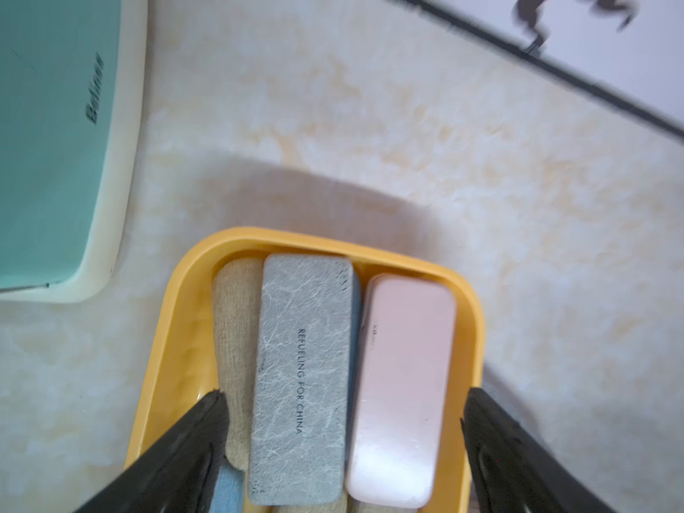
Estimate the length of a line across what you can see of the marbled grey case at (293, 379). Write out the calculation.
Physical span: about 6.4 cm
Edge pixels: (256, 377), (349, 384)
Apparent span = sqrt((349 - 256)^2 + (384 - 377)^2) = 93 px
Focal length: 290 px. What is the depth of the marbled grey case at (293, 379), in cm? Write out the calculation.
Depth = focal length * physical span / apparent span = 290 * 6.4 / 93 = 20.0 cm
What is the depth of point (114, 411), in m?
0.230
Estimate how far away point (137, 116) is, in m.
0.221
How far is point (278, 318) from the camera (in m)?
0.197
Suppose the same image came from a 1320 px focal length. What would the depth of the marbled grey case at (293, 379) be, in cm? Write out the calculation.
Depth = focal length * physical span / apparent span = 1320 * 6.4 / 93 = 90.8 cm
